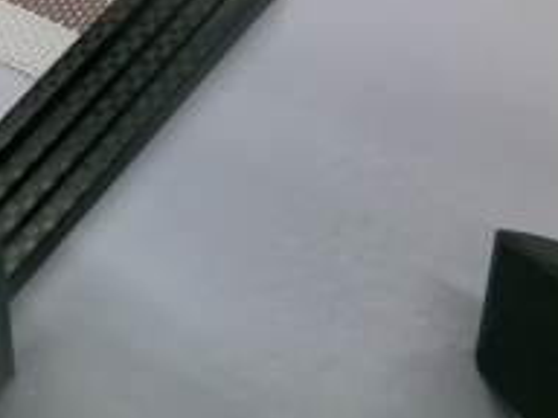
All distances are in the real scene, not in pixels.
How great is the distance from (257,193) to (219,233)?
0.011m

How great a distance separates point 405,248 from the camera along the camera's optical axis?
11.5 cm

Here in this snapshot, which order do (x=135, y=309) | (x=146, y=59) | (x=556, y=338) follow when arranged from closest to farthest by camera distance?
1. (x=556, y=338)
2. (x=135, y=309)
3. (x=146, y=59)

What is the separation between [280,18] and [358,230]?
0.174ft

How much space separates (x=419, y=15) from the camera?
0.144 metres

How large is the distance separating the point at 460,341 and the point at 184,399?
46 mm

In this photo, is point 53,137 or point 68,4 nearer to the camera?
point 53,137

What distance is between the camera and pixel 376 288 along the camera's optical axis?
0.363 ft

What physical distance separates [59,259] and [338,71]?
68 millimetres

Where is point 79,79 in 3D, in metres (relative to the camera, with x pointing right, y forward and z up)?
(-0.039, 0.121, 0.026)

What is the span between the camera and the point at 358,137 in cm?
12.6

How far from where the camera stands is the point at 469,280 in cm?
11.3

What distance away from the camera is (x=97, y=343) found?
0.100 meters

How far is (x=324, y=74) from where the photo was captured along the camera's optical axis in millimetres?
133

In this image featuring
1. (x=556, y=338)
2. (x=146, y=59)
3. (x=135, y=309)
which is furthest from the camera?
(x=146, y=59)

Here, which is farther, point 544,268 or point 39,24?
point 39,24

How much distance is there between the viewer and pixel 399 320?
10.8cm

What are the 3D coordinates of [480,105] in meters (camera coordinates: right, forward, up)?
(0.039, 0.133, 0.020)

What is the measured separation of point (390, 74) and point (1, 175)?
3.15 inches

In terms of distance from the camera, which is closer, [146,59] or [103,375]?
[103,375]

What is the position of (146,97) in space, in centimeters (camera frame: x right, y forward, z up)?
(-2.6, 12.1, 2.2)

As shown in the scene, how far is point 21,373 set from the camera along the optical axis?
0.316ft
